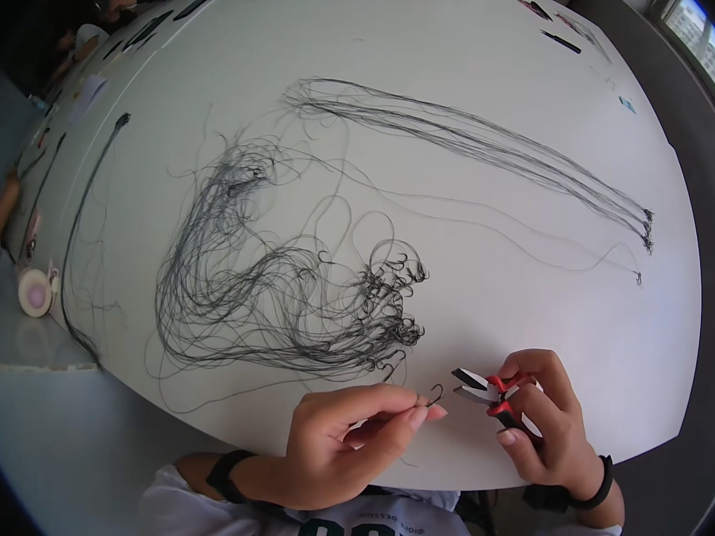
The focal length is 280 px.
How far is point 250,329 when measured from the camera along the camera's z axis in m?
0.221

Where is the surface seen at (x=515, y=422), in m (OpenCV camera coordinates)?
(0.103, 0.102, 0.137)

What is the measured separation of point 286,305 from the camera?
22.3cm

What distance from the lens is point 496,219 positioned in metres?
0.224

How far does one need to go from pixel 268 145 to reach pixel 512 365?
0.294 meters

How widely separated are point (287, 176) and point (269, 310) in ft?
0.409

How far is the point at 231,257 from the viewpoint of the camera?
233 mm

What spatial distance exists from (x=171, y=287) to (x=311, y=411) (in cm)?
20.3

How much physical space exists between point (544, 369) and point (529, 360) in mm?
13

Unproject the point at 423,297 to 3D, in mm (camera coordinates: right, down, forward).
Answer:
(53, 24, 217)

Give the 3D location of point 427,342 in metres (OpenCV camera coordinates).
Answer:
(0.056, 0.060, 0.210)

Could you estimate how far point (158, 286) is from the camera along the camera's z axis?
23.3cm

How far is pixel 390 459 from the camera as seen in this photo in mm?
114

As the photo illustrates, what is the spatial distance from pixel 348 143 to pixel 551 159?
0.745 feet

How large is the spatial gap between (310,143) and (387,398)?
235 millimetres

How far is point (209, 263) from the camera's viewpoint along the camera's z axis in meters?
0.235

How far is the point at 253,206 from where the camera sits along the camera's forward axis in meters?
0.240

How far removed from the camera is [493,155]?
0.238 meters
